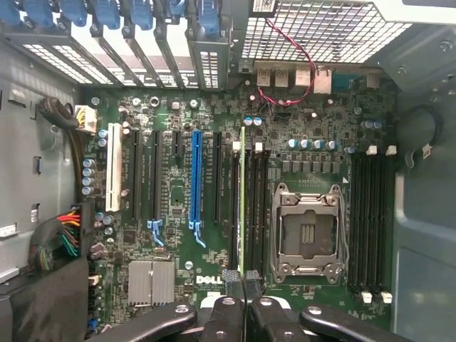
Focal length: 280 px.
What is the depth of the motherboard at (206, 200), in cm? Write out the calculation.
Actual span ≈ 31.5 cm
Endpoints: (86, 199), (391, 202)
Apparent span = √((391 − 86)² + (202 − 199)²) = 305 px
Depth = focal length × actual span ÷ apparent span = 280 × 31.5 ÷ 305 = 28.9 cm
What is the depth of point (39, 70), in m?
0.222
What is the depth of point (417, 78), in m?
0.222
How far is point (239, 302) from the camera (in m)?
0.101
